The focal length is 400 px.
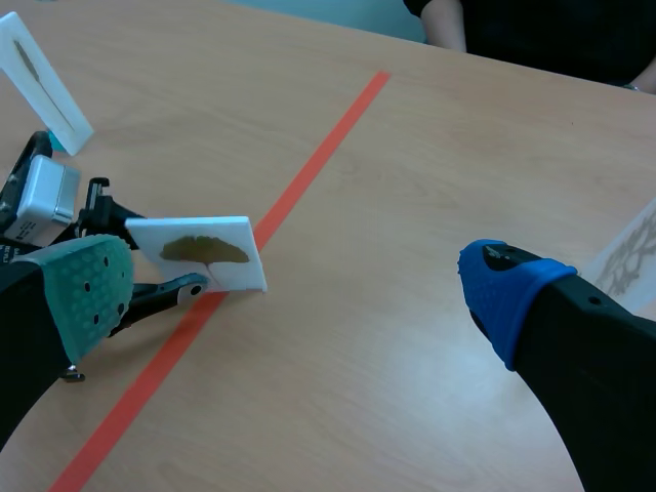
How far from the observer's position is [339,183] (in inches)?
17.58

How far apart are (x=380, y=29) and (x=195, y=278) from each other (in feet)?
3.17

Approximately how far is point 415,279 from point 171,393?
0.754 feet

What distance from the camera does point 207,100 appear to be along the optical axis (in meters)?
0.54

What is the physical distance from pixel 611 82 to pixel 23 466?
917mm

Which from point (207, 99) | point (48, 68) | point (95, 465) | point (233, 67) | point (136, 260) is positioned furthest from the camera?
point (233, 67)

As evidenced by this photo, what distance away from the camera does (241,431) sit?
0.984 feet

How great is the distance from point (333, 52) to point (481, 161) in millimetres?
297

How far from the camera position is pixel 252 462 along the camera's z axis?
28.7 cm

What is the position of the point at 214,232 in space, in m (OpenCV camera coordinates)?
(-0.087, -0.009, 0.292)

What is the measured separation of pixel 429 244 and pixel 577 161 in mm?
222

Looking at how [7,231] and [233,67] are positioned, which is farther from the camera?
[233,67]

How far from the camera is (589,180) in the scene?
1.460 ft

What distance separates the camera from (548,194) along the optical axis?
0.43 m

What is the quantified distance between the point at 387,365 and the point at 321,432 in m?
0.07

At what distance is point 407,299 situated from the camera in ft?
1.19

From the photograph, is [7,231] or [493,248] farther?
[7,231]

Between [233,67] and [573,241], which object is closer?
[573,241]

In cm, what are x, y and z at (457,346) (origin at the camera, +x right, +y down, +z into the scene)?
(10.4, 8.6, 33.6)

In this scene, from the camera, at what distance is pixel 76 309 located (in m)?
0.09

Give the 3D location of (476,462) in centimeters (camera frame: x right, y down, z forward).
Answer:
(10.2, 15.7, 28.6)

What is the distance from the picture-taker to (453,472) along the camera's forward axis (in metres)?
0.28

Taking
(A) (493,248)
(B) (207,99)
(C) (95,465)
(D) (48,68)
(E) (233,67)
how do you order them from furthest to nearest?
(E) (233,67), (B) (207,99), (D) (48,68), (C) (95,465), (A) (493,248)
